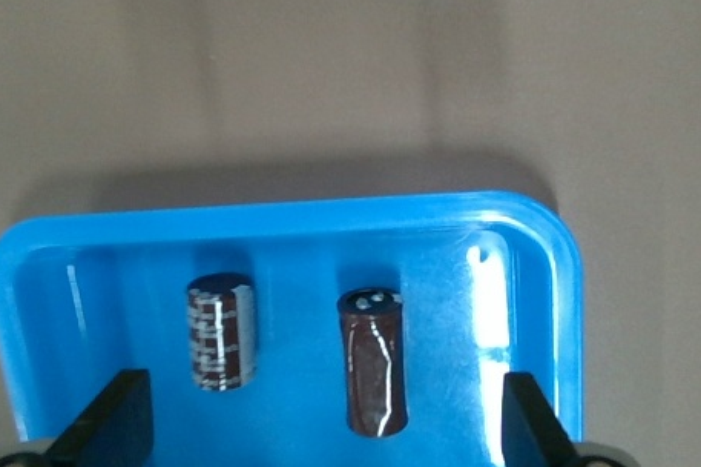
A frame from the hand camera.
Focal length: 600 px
est. length of the brown capacitor at pixel x=370, y=314: 0.064 m.
